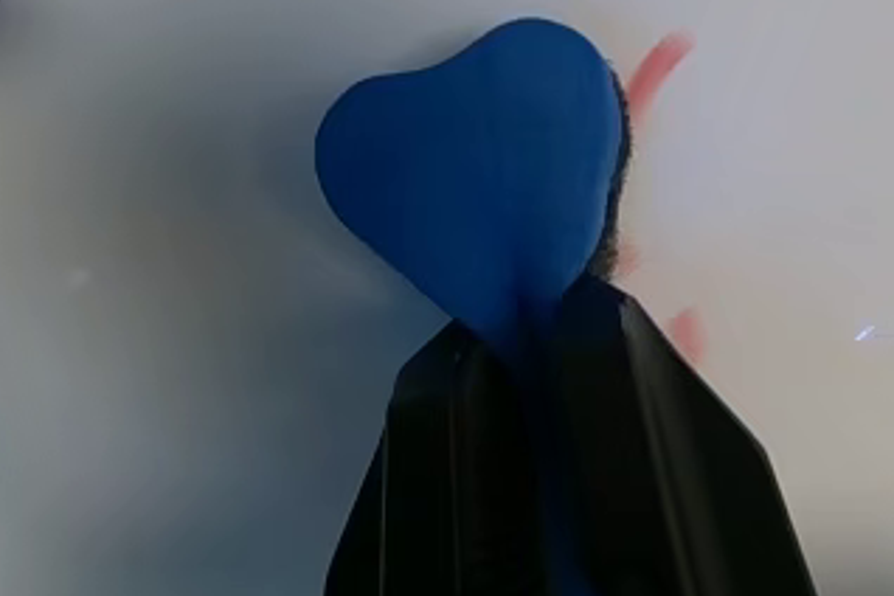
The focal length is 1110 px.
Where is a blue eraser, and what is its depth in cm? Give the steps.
Pixel: (476, 156)
Endpoints: (407, 277), (604, 61)
Apparent size = √((604 - 407)² + (277 - 61)²) = 292 px
Real size ≈ 3.3 cm
Depth = focal length · real size / apparent size = 1110 · 3.3 / 292 = 12.5 cm
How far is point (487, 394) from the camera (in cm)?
11.2
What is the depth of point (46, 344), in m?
0.18
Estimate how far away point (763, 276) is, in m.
0.15
